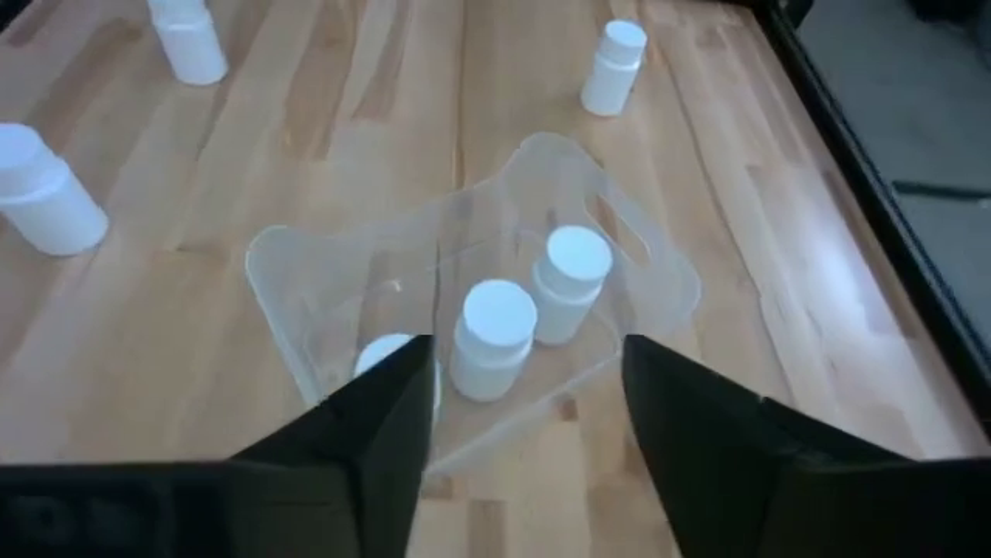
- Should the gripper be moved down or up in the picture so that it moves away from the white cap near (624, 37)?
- Down
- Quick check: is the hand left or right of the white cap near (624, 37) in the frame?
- Left
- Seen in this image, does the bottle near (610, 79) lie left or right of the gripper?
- Right
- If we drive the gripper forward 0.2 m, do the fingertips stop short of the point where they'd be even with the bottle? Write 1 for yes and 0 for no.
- 1
